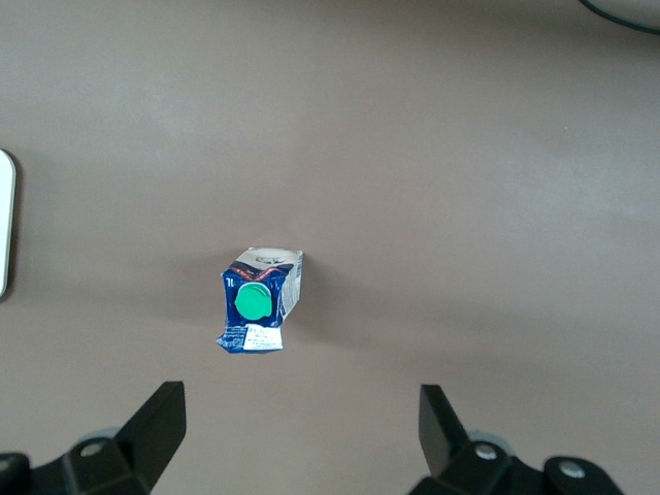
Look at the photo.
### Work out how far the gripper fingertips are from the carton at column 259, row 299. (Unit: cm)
approximately 20 cm

